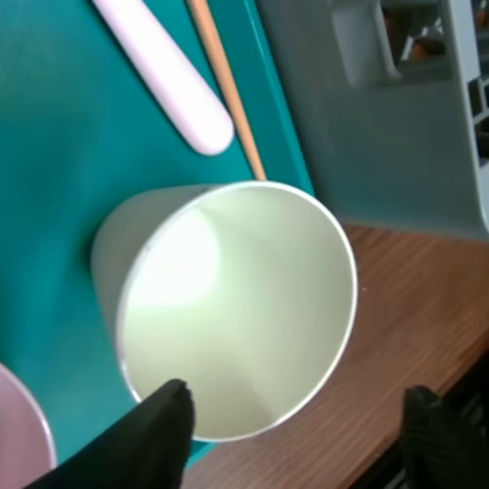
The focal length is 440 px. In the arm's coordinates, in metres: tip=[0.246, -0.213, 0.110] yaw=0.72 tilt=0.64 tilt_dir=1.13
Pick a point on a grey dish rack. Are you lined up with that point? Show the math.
Grey dish rack: pixel (465, 121)
Spot straight below the gripper: (150, 280)
Offset right in the picture ~ 0.080 m
Offset up in the picture ~ 0.062 m
Picture right, in the arm's axes = (cos(yaw), sin(yaw)) = (cos(0.72), sin(0.72)) = (0.752, 0.659)
Picture up, in the arm's axes = (-sin(yaw), cos(yaw)) = (-0.659, 0.752)
Move = offset right * picture right + offset up * picture up = 0.080 * (0.752, 0.659) + 0.062 * (-0.659, 0.752) = (0.019, 0.099) m
Target = tip + move = (0.246, -0.213) + (0.019, 0.099) = (0.265, -0.114) m
Length of the move = sqrt(0.019**2 + 0.099**2) = 0.101 m
Lined up (within 0.02 m)? 0.101 >= 0.02, so no
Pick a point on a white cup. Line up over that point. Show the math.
White cup: pixel (226, 277)
Spot straight below the gripper: (150, 280)
Offset right in the picture ~ 0.027 m
Offset up in the picture ~ 0.000 m
Picture right, in the arm's axes = (cos(yaw), sin(yaw)) = (cos(0.72), sin(0.72)) = (0.752, 0.659)
Picture up, in the arm's axes = (-sin(yaw), cos(yaw)) = (-0.659, 0.752)
Move = offset right * picture right + offset up * picture up = 0.027 * (0.752, 0.659) + 0.000 * (-0.659, 0.752) = (0.020, 0.018) m
Target = tip + move = (0.246, -0.213) + (0.020, 0.018) = (0.266, -0.195) m
Length of the move = sqrt(0.020**2 + 0.018**2) = 0.027 m
Already lined up (within 0.02 m)? 0.027 >= 0.02, so no
